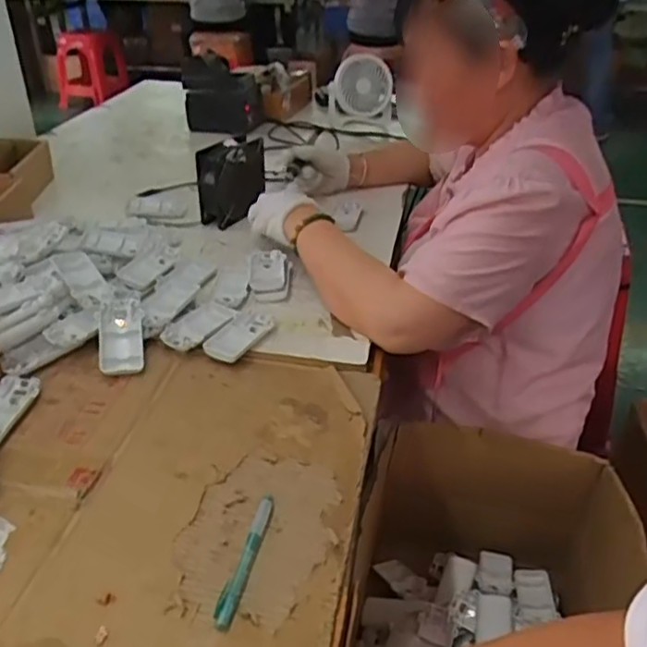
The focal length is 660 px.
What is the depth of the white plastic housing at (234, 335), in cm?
78.2
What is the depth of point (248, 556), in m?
0.528
